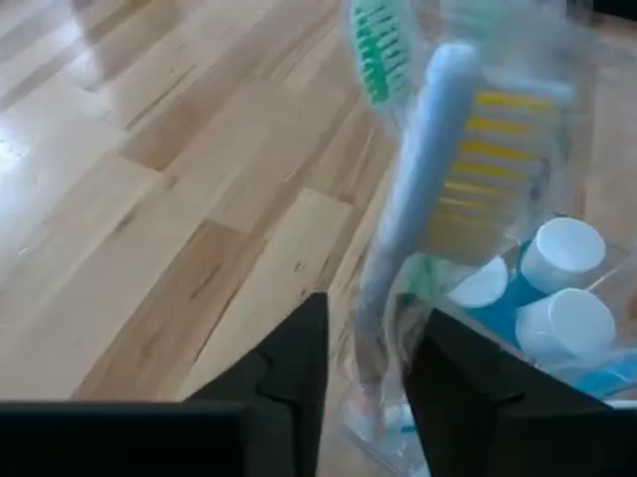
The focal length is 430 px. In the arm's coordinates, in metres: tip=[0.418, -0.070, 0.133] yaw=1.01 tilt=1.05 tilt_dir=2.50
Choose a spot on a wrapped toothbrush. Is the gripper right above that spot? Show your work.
Wrapped toothbrush: pixel (424, 199)
Spot straight below the gripper: (359, 317)
Error right in the image ~ 0.001 m
Error up in the image ~ -0.004 m
Image right, in the arm's axes = (cos(yaw), sin(yaw)) = (cos(1.01), sin(1.01)) = (0.532, 0.847)
Image up, in the arm's axes = (-sin(yaw), cos(yaw)) = (-0.847, 0.532)
Move = error right * image right + error up * image up = 0.001 * (0.532, 0.847) + (-0.004) * (-0.847, 0.532) = (0.004, -0.001) m
Target = tip + move = (0.418, -0.070) + (0.004, -0.001) = (0.422, -0.071) m
Length of the move = sqrt(0.004**2 + (-0.001)**2) = 0.004 m
Lined up (within 0.02 m)? 0.004 < 0.02, so yes
